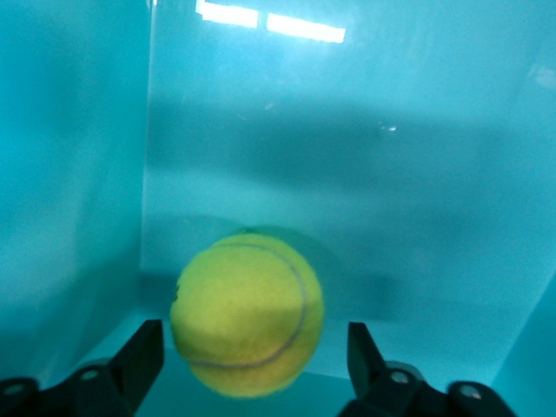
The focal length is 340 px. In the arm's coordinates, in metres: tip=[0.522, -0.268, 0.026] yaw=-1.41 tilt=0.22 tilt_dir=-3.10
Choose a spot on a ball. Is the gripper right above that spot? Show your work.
Ball: pixel (248, 308)
Where the gripper would land: (258, 332)
Offset right in the picture ≈ -0.002 m
Offset up in the picture ≈ 0.025 m
Picture right, in the arm's axes = (cos(yaw), sin(yaw)) = (cos(-1.41), sin(-1.41)) = (0.160, -0.987)
Picture up, in the arm's axes = (-sin(yaw), cos(yaw)) = (0.987, 0.160)
Move = offset right × picture right + offset up × picture up = -0.002 × (0.160, -0.987) + 0.025 × (0.987, 0.160) = (0.024, 0.006) m
Target = tip + move = (0.522, -0.268) + (0.024, 0.006) = (0.546, -0.262) m
Distance to move = √(0.024² + 0.006²) = 0.025 m
Lined up (within 0.02 m)? 0.025 ≥ 0.02, so no
